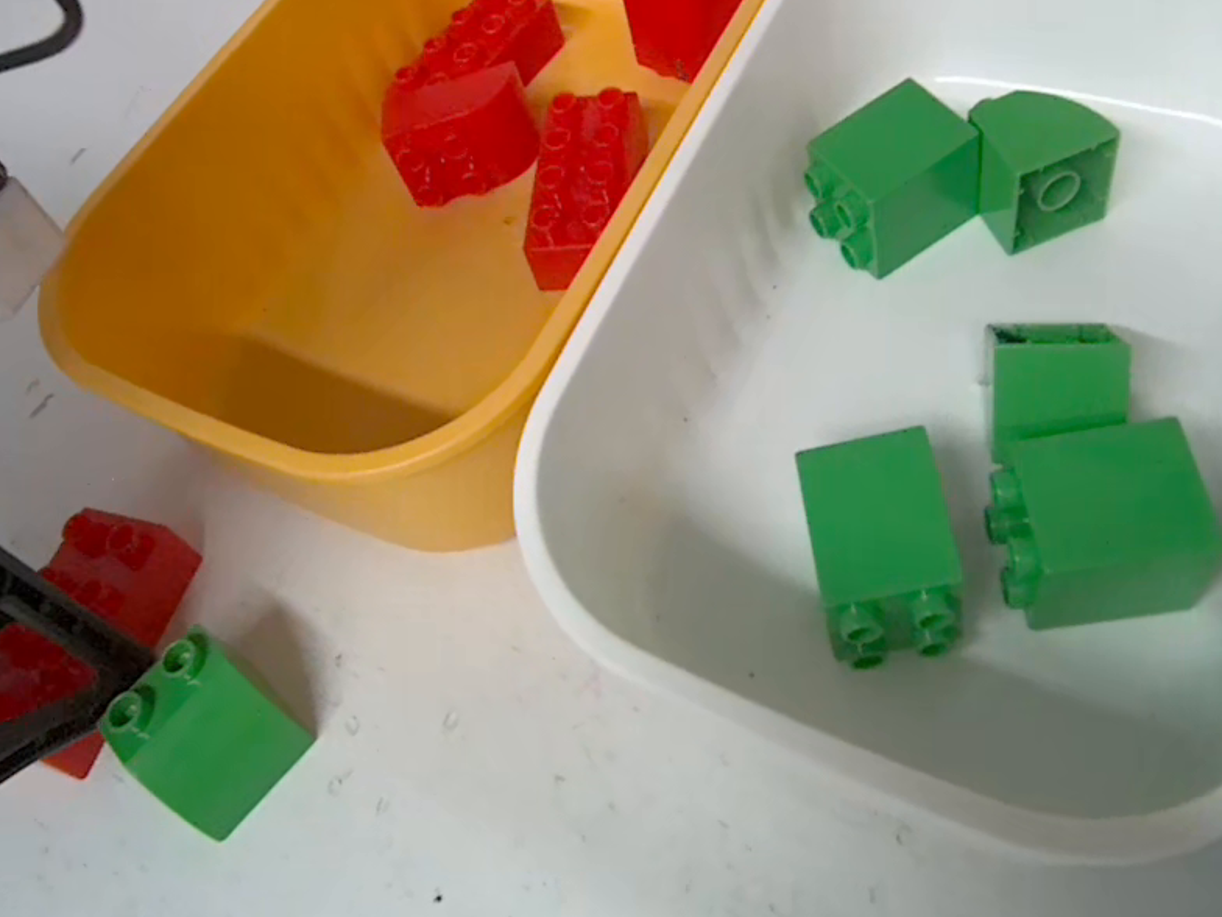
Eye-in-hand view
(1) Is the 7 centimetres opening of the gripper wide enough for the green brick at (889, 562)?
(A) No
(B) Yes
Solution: B
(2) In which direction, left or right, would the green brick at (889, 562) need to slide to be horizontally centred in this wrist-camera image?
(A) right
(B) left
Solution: B
